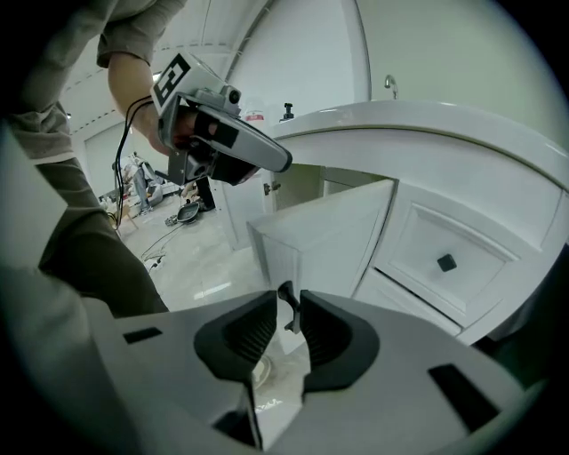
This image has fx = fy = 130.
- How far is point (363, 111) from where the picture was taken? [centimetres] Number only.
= 19.5
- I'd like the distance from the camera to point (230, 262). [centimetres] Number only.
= 95.3
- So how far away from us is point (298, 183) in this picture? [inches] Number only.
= 32.5
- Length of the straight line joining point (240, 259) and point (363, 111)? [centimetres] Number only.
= 105.3
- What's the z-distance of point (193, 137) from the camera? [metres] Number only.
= 0.118
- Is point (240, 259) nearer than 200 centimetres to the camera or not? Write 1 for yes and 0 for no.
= 1
